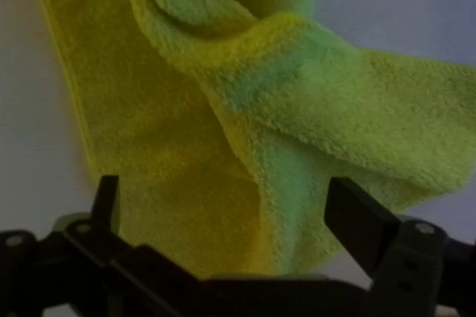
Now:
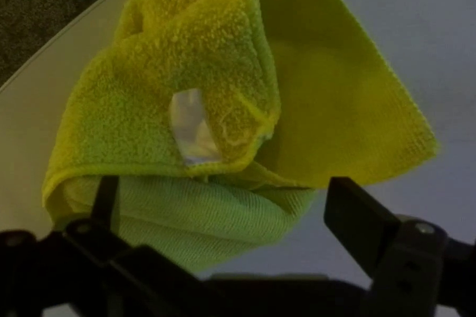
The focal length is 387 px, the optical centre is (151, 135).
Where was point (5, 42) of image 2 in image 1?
out of view
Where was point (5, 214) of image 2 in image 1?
out of view
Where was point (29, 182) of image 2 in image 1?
out of view
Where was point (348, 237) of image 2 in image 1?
on the gripper
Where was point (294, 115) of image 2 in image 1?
out of view
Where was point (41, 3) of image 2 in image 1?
out of view
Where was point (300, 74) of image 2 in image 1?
out of view
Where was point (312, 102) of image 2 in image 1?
out of view
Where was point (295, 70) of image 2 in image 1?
out of view
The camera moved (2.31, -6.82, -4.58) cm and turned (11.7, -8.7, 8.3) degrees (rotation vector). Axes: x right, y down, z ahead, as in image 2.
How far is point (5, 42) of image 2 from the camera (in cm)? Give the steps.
Match in image 1: out of view, so can't triangulate
Depth ~ 106.0 cm
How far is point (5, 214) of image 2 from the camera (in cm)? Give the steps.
Match in image 1: out of view, so can't triangulate
Depth ~ 29.2 cm
